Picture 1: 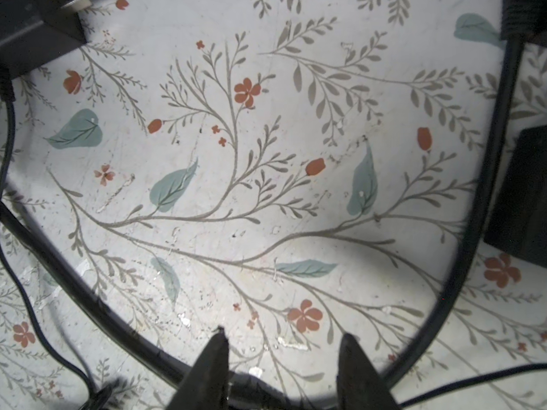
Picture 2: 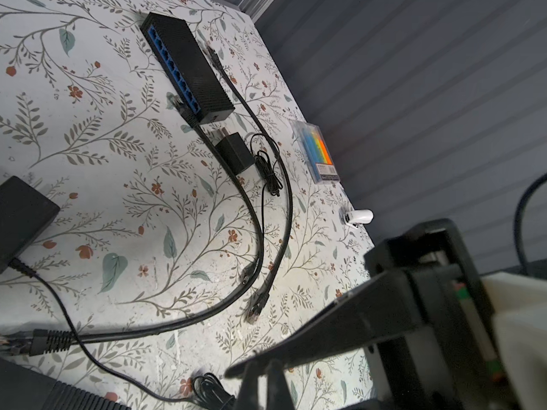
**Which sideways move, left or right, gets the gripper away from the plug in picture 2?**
right

